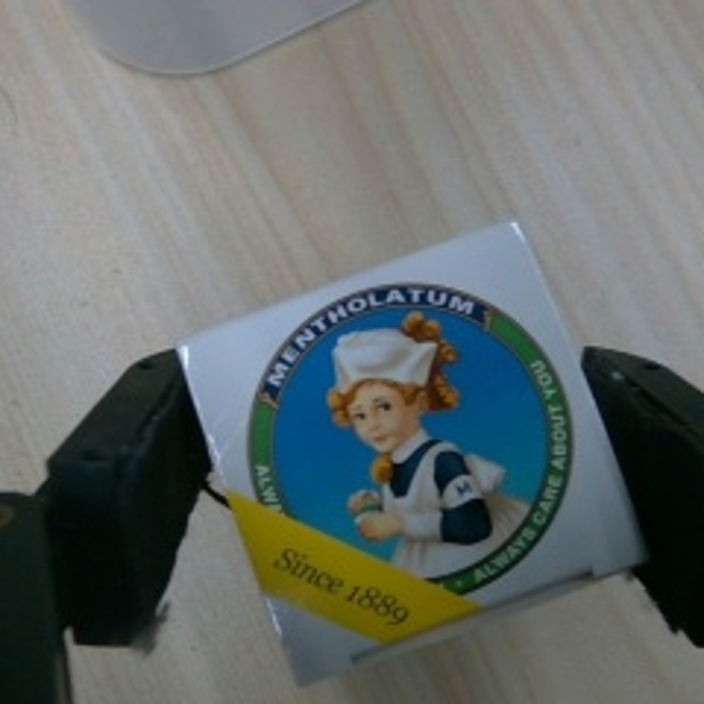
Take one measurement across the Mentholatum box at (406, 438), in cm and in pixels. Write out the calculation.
Real size ≈ 4.7 cm
Opposite edges: (348, 281), (474, 622)
Size in the image = sqrt((474 - 348)^2 + (622 - 281)^2) = 364 px
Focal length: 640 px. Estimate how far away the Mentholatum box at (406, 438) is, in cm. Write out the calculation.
Depth = focal length * real size / size in the image = 640 * 4.7 / 364 = 8.3 cm
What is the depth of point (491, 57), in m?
0.14
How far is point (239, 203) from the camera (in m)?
0.14
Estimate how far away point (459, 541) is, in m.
0.08
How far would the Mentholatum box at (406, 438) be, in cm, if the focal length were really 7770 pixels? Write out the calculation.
Depth = focal length * real size / size in the image = 7770 * 4.7 / 364 = 100.3 cm
